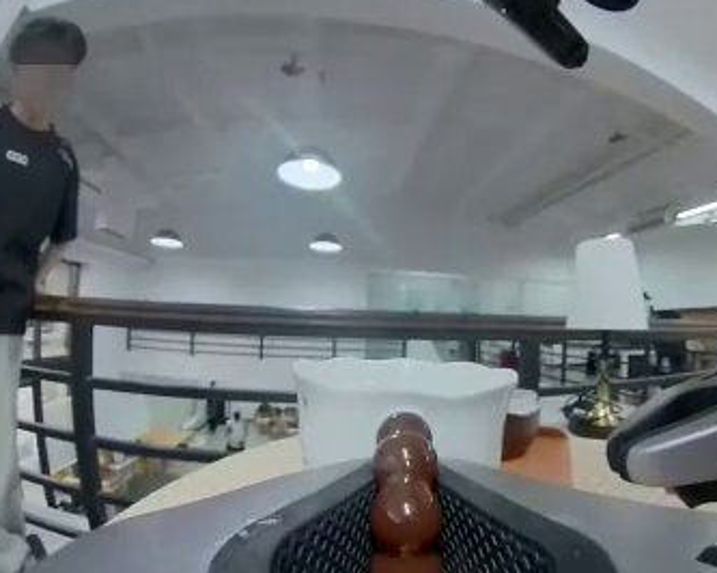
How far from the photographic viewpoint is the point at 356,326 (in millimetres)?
809

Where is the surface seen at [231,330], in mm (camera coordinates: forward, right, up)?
(797, -319, -109)

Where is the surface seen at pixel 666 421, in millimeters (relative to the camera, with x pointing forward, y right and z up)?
(145, 193, -85)

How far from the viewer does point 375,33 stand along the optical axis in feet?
7.371

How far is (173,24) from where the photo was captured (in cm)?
214.1

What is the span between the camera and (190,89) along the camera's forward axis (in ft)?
9.581

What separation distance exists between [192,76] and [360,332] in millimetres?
3325

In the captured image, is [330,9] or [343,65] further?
[343,65]

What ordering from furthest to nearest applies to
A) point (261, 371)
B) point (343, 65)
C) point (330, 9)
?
1. point (261, 371)
2. point (343, 65)
3. point (330, 9)

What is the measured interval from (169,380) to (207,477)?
20.549ft

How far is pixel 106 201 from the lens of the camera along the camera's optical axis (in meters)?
3.761

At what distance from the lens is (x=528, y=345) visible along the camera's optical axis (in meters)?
0.896

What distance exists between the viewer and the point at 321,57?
2.527m

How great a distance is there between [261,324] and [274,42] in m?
2.698

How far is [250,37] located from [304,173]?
1.282 m

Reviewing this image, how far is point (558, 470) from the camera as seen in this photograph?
0.875 ft

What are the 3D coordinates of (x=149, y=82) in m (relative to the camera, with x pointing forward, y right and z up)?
(2.781, -2.147, 2.051)

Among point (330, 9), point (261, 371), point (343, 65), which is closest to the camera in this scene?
point (330, 9)

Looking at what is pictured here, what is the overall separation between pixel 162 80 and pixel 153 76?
0.096 meters

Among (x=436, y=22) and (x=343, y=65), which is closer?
(x=436, y=22)

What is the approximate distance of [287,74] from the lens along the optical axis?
8.990 ft

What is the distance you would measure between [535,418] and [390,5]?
1.366 m
